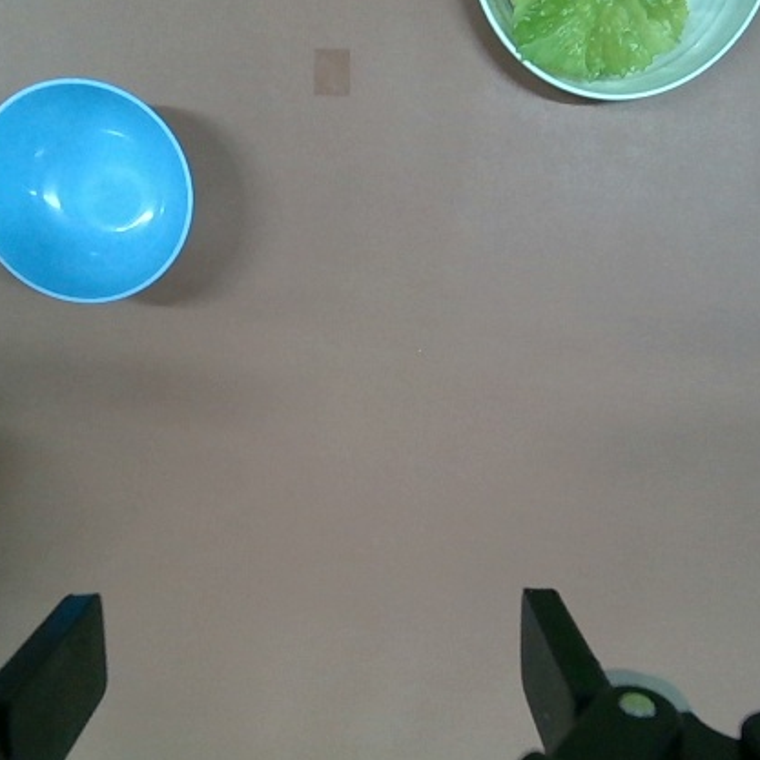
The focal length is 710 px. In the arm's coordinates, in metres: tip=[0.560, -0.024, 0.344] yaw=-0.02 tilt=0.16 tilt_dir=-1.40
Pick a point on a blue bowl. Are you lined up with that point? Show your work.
Blue bowl: pixel (82, 184)
Going straight down, the gripper lands at: (330, 306)
Gap right in the picture ≈ -0.164 m
Gap up in the picture ≈ 0.089 m
Picture right, in the arm's axes = (cos(yaw), sin(yaw)) = (cos(-0.02), sin(-0.02)) = (1.000, -0.020)
Picture up, in the arm's axes = (-sin(yaw), cos(yaw)) = (0.020, 1.000)
Move = gap right · picture right + gap up · picture up = -0.164 · (1.000, -0.020) + 0.089 · (0.020, 1.000) = (-0.162, 0.092) m
New position = tip + move = (0.560, -0.024) + (-0.162, 0.092) = (0.398, 0.068) m
Length of the move = √((-0.162)² + 0.092²) = 0.186 m
Lined up (within 0.02 m)? 0.186 ≥ 0.02, so no
